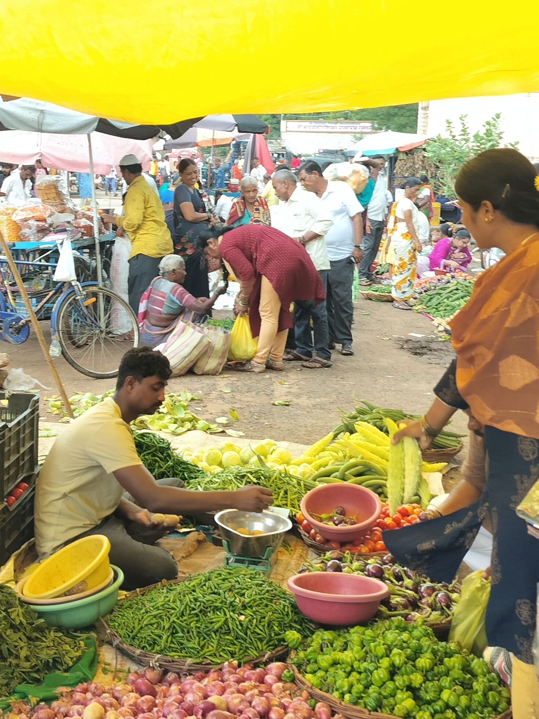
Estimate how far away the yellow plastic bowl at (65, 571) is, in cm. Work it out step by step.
Endpoints: (20, 588), (110, 571)
True span ≈ 37.4 cm
Span in the image = √((110 - 20)² + (588 - 571)²) = 92 px
Focal length ≈ 890 px
Distance from the camera = focal length · true span / span in the image = 890 · 37.4 / 92 = 361.8 cm
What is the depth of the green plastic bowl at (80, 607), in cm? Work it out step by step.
Endpoints: (32, 610), (122, 571)
True span ≈ 37.7 cm
Span in the image = √((122 - 32)² + (610 - 571)²) = 98 px
Distance from the camera = focal length · true span / span in the image = 890 · 37.7 / 98 = 342.4 cm
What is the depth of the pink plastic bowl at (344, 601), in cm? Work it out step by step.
Endpoints: (288, 588), (388, 593)
True span ≈ 37.9 cm
Span in the image = √((388 - 288)² + (593 - 588)²) = 100 px
Distance from the camera = focal length · true span / span in the image = 890 · 37.9 / 100 = 337.3 cm
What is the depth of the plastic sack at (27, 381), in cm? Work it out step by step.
Endpoints: (3, 385), (50, 388)
True span ≈ 25.6 cm
Span in the image = √((50 - 3)² + (388 - 385)²) = 47 px
Distance from the camera = focal length · true span / span in the image = 890 · 25.6 / 47 = 484.8 cm
